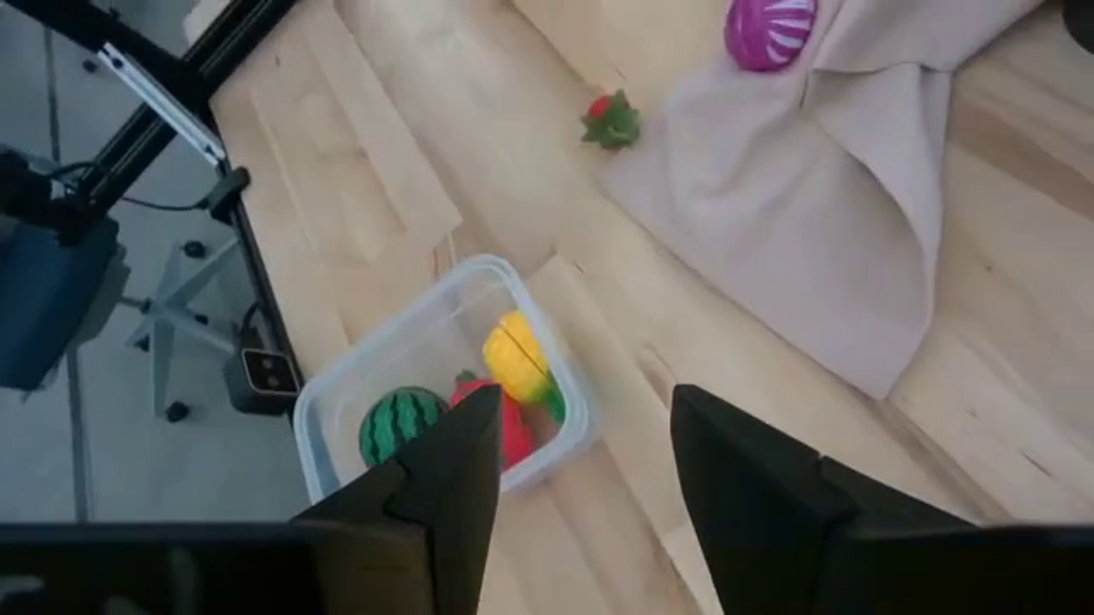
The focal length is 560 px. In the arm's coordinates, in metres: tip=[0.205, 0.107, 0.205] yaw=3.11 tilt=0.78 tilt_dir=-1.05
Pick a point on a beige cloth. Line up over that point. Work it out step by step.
Beige cloth: pixel (776, 178)
Where the gripper would land: (751, 449)
Offset right in the image ≈ 0.029 m
Offset up in the image ≈ 0.157 m
Image right, in the arm's axes = (cos(yaw), sin(yaw)) = (cos(3.11), sin(3.11)) = (-1.000, 0.032)
Image up, in the arm's axes = (-sin(yaw), cos(yaw)) = (-0.032, -1.000)
Move = offset right × image right + offset up × image up = 0.029 × (-1.000, 0.032) + 0.157 × (-0.032, -1.000) = (-0.034, -0.156) m
Goal = tip + move = (0.205, 0.107) + (-0.034, -0.156) = (0.171, -0.049) m
Length of the move = √((-0.034)² + (-0.156)²) = 0.160 m
Already lined up (within 0.02 m)? 0.160 ≥ 0.02, so no
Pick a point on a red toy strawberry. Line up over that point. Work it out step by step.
Red toy strawberry: pixel (612, 127)
Where the gripper would land: (751, 449)
Offset right in the image ≈ -0.066 m
Offset up in the image ≈ 0.209 m
Image right, in the arm's axes = (cos(yaw), sin(yaw)) = (cos(3.11), sin(3.11)) = (-1.000, 0.032)
Image up, in the arm's axes = (-sin(yaw), cos(yaw)) = (-0.032, -1.000)
Move = offset right × image right + offset up × image up = -0.066 × (-1.000, 0.032) + 0.209 × (-0.032, -1.000) = (0.059, -0.211) m
Goal = tip + move = (0.205, 0.107) + (0.059, -0.211) = (0.264, -0.104) m
Length of the move = √(0.059² + (-0.211)²) = 0.219 m
Already lined up (within 0.02 m)? 0.219 ≥ 0.02, so no
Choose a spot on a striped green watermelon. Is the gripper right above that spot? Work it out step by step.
Striped green watermelon: pixel (404, 412)
Where the gripper would land: (751, 449)
Offset right in the image ≈ -0.197 m
Offset up in the image ≈ 0.023 m
Image right, in the arm's axes = (cos(yaw), sin(yaw)) = (cos(3.11), sin(3.11)) = (-1.000, 0.032)
Image up, in the arm's axes = (-sin(yaw), cos(yaw)) = (-0.032, -1.000)
Move = offset right × image right + offset up × image up = -0.197 × (-1.000, 0.032) + 0.023 × (-0.032, -1.000) = (0.196, -0.029) m
Goal = tip + move = (0.205, 0.107) + (0.196, -0.029) = (0.401, 0.078) m
Length of the move = √(0.196² + (-0.029)²) = 0.198 m
Lined up (within 0.02 m)? 0.198 ≥ 0.02, so no
